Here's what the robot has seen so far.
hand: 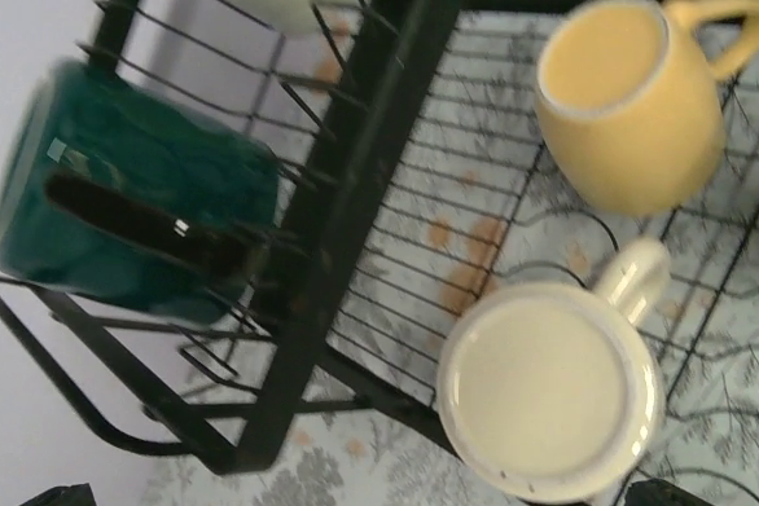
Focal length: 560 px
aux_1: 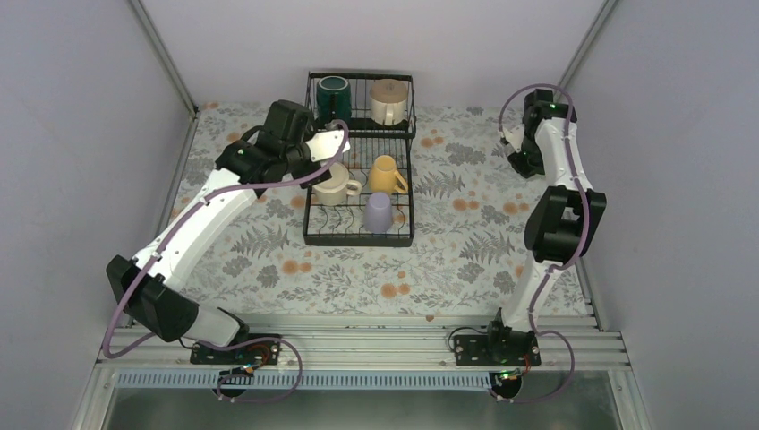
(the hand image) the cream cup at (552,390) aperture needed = 10.0 cm
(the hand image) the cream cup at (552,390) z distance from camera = 25.4 cm
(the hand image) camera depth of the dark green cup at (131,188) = 18.9 cm
